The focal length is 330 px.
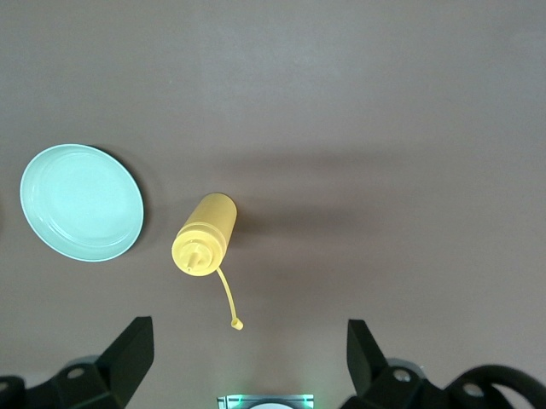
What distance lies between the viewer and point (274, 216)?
55.2 cm

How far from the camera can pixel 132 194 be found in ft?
1.762

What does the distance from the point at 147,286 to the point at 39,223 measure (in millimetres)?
207

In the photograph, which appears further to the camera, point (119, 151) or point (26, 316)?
point (26, 316)

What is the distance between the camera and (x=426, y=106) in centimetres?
49.1

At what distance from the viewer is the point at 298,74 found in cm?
48.2

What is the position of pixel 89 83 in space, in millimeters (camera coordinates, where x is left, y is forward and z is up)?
(281, 494, 185)

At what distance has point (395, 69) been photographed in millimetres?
477

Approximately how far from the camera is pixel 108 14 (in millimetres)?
464

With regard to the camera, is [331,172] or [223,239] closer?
[223,239]

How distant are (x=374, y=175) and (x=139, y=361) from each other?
0.459 meters

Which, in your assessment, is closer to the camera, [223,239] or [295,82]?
[223,239]

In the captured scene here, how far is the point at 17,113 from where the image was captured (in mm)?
511

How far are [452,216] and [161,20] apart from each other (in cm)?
54.1

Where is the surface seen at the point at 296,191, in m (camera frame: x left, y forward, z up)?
(-0.035, 0.537, 0.024)

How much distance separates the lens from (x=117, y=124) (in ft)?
1.680

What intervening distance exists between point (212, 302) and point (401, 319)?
353 mm
